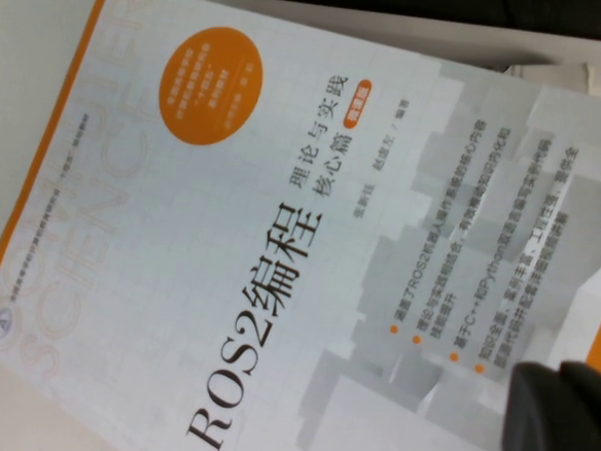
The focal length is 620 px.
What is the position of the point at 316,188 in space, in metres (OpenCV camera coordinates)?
(0.006, -0.014, 0.239)

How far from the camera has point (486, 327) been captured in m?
0.20

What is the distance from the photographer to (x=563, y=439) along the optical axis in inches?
3.44

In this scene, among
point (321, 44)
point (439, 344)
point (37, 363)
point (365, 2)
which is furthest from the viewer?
point (365, 2)

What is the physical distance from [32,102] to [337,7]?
167mm

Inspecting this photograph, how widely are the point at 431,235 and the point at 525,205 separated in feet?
0.10

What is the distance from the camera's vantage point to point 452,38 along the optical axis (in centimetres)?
31.0

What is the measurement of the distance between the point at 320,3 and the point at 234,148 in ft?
0.43

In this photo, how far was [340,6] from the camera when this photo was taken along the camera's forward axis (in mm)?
340

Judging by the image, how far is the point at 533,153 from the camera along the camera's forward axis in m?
0.21

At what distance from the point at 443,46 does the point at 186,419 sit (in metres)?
0.21

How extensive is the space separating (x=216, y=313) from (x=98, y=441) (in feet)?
0.68

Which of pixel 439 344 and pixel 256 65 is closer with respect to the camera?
pixel 439 344

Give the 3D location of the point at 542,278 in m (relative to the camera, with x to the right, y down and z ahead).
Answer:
(0.077, 0.017, 0.200)

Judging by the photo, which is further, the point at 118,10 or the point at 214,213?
the point at 118,10

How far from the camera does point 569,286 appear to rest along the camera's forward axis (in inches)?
7.71

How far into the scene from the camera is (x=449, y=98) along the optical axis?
22.3 centimetres

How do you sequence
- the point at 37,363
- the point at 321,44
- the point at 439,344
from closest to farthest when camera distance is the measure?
the point at 439,344, the point at 321,44, the point at 37,363

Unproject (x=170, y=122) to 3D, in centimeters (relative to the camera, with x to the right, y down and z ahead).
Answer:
(-5.6, -4.5, 27.4)

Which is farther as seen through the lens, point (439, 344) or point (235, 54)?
point (235, 54)

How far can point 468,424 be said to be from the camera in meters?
0.20

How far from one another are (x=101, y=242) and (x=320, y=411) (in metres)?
0.13

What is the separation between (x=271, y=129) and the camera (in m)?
0.25
